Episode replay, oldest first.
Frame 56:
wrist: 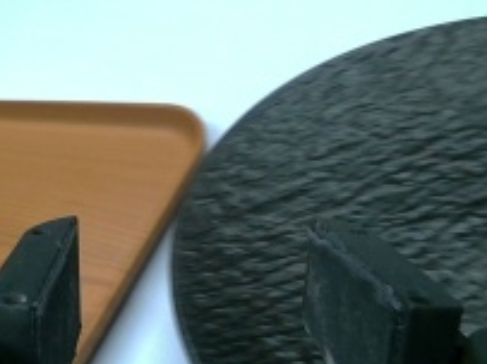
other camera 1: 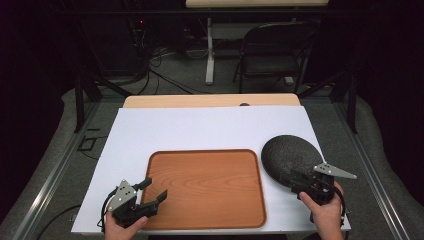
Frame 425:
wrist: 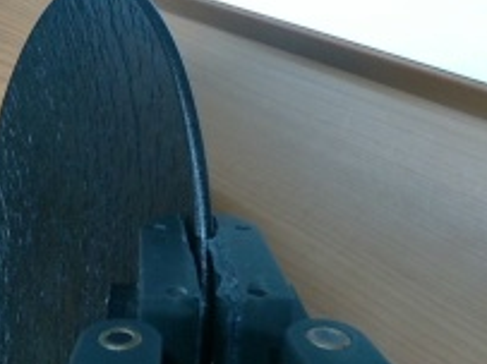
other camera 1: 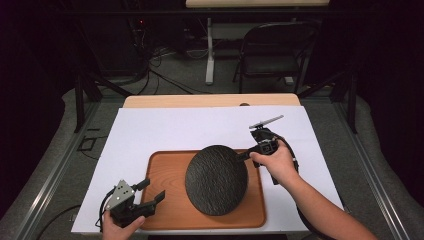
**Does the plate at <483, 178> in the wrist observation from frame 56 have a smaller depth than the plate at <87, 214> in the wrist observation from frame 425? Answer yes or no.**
no

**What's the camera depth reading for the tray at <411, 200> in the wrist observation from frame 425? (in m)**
approximately 0.194 m

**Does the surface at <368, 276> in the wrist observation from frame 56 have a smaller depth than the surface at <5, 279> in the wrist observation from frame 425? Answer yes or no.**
yes

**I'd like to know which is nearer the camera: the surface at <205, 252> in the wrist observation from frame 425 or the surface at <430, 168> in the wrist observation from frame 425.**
the surface at <205, 252> in the wrist observation from frame 425

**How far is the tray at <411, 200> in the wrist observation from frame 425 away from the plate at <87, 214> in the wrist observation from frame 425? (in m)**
approximately 0.112 m

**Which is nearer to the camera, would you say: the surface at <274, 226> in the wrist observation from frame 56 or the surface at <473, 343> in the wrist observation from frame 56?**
the surface at <473, 343> in the wrist observation from frame 56

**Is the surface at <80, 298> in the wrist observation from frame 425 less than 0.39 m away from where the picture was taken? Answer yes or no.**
yes

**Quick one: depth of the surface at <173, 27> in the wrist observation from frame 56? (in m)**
approximately 0.364 m

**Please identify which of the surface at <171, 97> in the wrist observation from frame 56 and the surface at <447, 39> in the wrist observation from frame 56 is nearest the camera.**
the surface at <447, 39> in the wrist observation from frame 56

